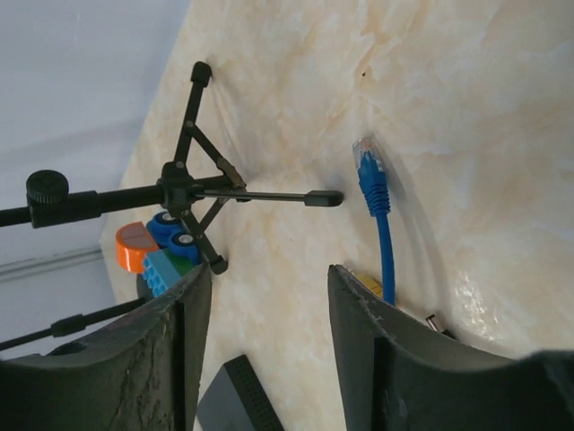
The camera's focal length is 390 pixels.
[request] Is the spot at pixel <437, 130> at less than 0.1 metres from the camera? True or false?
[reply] False.
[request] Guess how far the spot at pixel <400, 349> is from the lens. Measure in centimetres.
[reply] 7.0 centimetres.
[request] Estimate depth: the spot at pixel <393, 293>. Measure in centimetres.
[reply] 20.1 centimetres.
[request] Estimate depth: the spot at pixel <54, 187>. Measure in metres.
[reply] 0.227 metres.
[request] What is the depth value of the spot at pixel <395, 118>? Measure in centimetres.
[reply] 20.1 centimetres.
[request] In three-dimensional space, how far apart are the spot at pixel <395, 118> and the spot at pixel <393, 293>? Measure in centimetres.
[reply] 9.0 centimetres.
